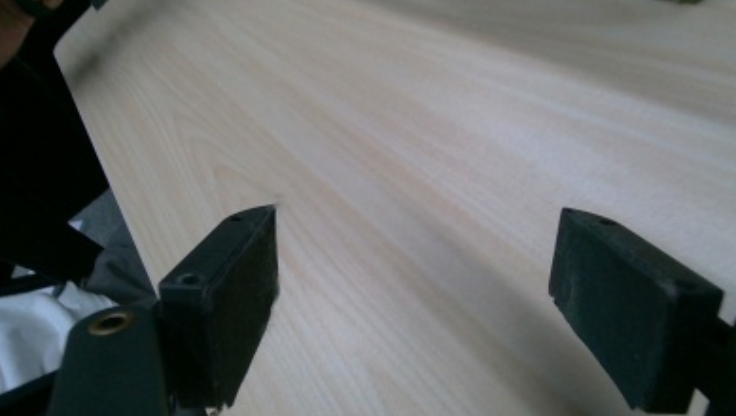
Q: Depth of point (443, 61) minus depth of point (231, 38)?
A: Around -0.113 m, I think.
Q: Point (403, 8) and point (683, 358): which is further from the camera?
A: Point (403, 8) sits farther back.
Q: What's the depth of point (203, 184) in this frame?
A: The depth is 0.250 m.
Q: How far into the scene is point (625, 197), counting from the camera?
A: About 0.135 m from the camera.
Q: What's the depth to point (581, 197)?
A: About 0.142 m.
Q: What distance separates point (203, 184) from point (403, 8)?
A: Straight line: 0.157 m.
